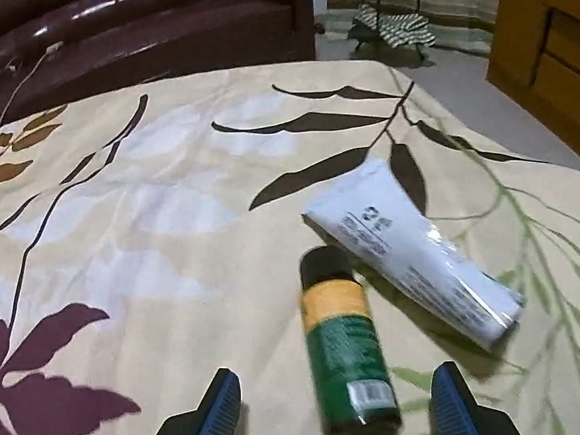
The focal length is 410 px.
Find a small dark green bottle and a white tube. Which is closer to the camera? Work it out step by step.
Small dark green bottle: at (353, 387), depth ≈ 10.9 cm
White tube: at (363, 208), depth ≈ 15.7 cm
Comparison: 10.9 < 15.7
Answer: small dark green bottle
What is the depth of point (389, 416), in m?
0.108
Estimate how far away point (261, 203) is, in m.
0.188
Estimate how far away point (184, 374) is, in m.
0.133
